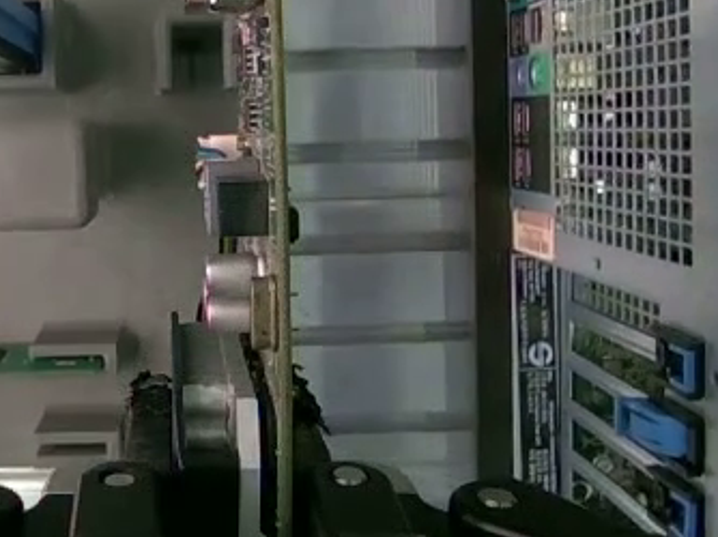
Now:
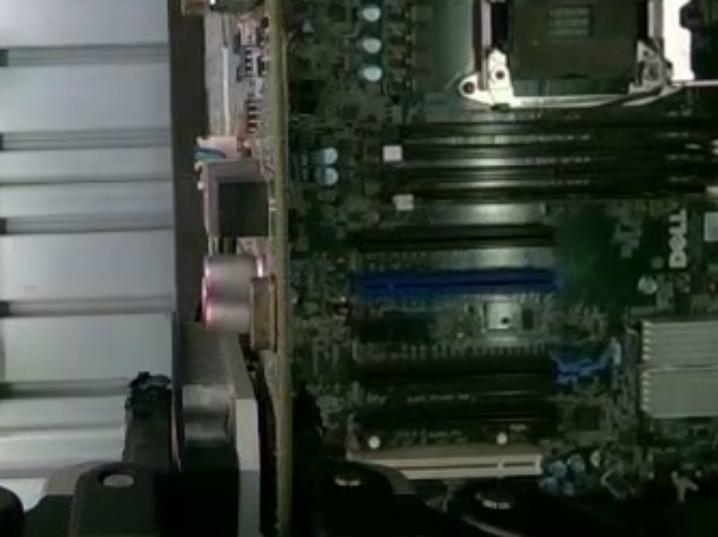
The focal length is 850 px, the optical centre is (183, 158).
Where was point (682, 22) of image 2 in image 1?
out of view
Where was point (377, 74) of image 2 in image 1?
hidden
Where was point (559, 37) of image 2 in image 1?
out of view
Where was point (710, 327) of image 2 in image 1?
out of view
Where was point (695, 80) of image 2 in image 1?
out of view
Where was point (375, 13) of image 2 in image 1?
hidden
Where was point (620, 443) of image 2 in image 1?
out of view
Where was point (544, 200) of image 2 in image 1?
out of view
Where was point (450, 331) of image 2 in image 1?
out of view
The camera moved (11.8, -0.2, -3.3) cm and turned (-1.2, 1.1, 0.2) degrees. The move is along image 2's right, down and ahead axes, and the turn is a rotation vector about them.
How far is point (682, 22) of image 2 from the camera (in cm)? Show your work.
In image 1: out of view, so can't triangulate
Depth ≈ 36.9 cm
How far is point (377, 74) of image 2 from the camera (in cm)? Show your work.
In image 1: hidden, so can't triangulate
Depth ≈ 37.2 cm
